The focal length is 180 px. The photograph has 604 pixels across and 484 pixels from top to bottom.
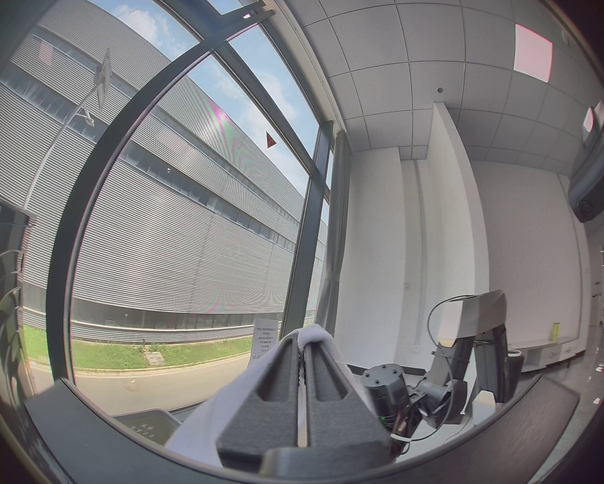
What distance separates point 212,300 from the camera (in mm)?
795

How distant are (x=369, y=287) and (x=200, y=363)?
1.574m

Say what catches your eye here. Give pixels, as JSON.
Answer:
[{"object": "T-shirt", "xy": [312, 337]}]

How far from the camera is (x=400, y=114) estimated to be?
65.62 inches

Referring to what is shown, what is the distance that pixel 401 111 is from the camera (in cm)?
163.1

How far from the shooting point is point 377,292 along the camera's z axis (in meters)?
1.661

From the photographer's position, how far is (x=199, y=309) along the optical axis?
28.76 inches

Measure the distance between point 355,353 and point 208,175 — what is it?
194.1 centimetres

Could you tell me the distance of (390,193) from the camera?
6.225 ft

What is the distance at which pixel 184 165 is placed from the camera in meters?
0.636

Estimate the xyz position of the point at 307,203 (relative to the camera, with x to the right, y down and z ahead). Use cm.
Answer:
(4.6, -32.7, 149.6)

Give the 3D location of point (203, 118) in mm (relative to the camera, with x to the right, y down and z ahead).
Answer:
(-479, -607, 675)

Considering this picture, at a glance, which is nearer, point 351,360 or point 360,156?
point 351,360

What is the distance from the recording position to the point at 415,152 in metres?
2.061

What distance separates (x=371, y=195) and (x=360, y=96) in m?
1.191

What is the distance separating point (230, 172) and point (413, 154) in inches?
98.53

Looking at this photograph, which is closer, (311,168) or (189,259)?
(189,259)
